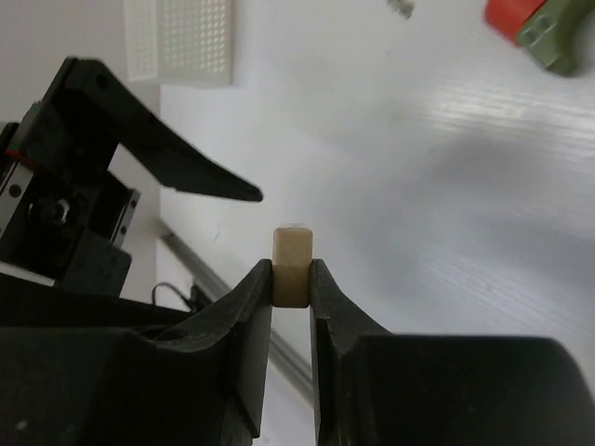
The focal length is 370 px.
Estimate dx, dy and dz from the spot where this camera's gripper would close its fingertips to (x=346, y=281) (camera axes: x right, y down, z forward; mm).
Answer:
(47, 42, 220)

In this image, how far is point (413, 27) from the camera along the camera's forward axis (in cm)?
28.0

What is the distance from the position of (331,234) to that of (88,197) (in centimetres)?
23.0

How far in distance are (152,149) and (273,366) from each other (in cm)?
37.3

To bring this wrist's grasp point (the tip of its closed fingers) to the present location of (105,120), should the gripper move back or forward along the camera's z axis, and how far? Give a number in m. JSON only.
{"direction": "forward", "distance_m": 0.042}

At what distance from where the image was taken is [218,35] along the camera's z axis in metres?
0.48

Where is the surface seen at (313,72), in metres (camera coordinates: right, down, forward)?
(0.008, -0.150, 0.369)

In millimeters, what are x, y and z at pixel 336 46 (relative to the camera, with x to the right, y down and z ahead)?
(29, -164, 342)

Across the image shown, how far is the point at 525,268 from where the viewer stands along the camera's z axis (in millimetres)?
239

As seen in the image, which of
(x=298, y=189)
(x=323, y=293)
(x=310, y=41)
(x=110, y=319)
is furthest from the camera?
(x=298, y=189)

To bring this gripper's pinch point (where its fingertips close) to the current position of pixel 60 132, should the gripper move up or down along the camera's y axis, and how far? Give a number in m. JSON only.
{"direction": "up", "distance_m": 0.063}

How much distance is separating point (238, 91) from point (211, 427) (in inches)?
18.69

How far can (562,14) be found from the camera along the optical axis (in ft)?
0.62

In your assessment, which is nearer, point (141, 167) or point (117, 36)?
point (117, 36)

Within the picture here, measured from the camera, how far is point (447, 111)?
0.27m

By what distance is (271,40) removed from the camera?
1.359ft

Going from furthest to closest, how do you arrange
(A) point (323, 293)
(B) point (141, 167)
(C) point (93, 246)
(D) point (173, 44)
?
1. (B) point (141, 167)
2. (D) point (173, 44)
3. (C) point (93, 246)
4. (A) point (323, 293)

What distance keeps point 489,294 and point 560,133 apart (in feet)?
0.38

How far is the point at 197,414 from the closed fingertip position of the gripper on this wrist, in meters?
0.10

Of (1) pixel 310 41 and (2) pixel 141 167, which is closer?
(1) pixel 310 41

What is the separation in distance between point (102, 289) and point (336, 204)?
8.72 inches

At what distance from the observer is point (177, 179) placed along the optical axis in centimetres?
23.8

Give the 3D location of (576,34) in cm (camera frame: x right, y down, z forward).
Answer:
(15.3, -10.5, 20.4)

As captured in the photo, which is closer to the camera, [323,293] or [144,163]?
[323,293]

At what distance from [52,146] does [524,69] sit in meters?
0.27

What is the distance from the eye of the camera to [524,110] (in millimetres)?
228

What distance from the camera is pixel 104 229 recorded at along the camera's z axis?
22.8 centimetres
